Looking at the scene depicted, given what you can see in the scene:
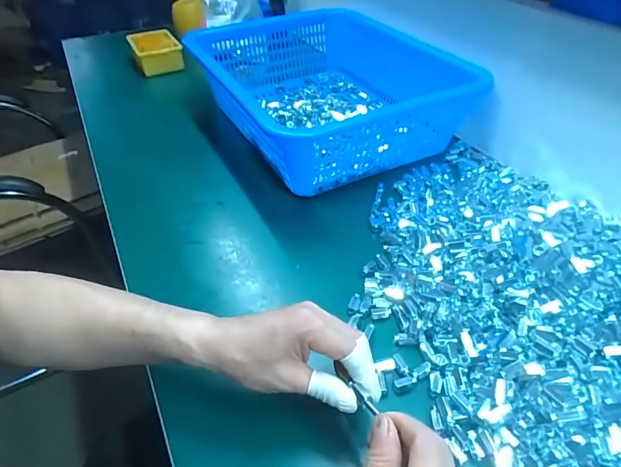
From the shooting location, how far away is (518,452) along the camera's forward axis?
1.091 feet

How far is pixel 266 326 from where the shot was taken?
33.1 centimetres

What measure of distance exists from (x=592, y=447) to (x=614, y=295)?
0.159 metres

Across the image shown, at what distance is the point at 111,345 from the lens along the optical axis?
35.3cm

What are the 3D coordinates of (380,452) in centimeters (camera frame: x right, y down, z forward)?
(4.8, 14.8, 28.1)

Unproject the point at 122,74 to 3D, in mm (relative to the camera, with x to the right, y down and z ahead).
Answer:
(-454, -385, 1019)

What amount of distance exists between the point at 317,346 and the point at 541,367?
207mm

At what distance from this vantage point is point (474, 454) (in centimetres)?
34.3

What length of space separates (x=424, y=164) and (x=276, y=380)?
469 mm

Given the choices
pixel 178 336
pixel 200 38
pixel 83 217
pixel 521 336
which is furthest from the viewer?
pixel 83 217

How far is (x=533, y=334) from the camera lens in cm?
38.5

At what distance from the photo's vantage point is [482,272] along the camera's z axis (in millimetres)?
441

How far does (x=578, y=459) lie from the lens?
313 mm

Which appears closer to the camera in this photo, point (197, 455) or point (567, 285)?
point (197, 455)

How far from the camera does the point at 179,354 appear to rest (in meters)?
0.342

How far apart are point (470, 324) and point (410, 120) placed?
333 mm

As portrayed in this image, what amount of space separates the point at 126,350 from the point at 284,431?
15.7 centimetres

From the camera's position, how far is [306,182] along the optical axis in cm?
58.4

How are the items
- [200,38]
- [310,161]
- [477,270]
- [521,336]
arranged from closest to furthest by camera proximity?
[521,336], [477,270], [310,161], [200,38]

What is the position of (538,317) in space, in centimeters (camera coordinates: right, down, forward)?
(21.8, 8.0, 39.7)

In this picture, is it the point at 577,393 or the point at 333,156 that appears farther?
the point at 333,156

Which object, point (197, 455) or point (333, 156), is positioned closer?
point (197, 455)

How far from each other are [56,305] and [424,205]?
44.2cm
